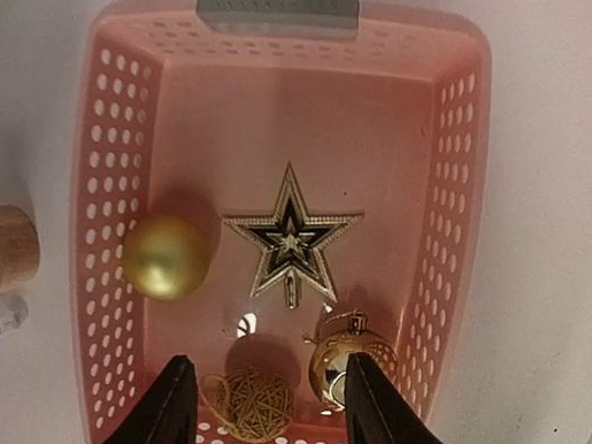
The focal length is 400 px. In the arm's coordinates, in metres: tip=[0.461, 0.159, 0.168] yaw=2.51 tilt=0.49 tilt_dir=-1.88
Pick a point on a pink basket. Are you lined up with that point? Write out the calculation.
Pink basket: at (210, 92)
Spot straight below the gripper: (312, 251)
Gap right in the picture ≈ -0.068 m
Gap up in the picture ≈ 0.108 m
Picture right, in the arm's axes = (cos(yaw), sin(yaw)) = (cos(2.51), sin(2.51)) = (-0.807, 0.590)
Picture up, in the arm's axes = (-sin(yaw), cos(yaw)) = (-0.590, -0.807)
Move = gap right * picture right + gap up * picture up = -0.068 * (-0.807, 0.590) + 0.108 * (-0.590, -0.807) = (-0.009, -0.127) m
New position = tip + move = (0.461, 0.159) + (-0.009, -0.127) = (0.452, 0.032) m
Length of the move = sqrt((-0.009)^2 + (-0.127)^2) = 0.127 m
Lined up (within 0.02 m)? 0.127 >= 0.02, so no
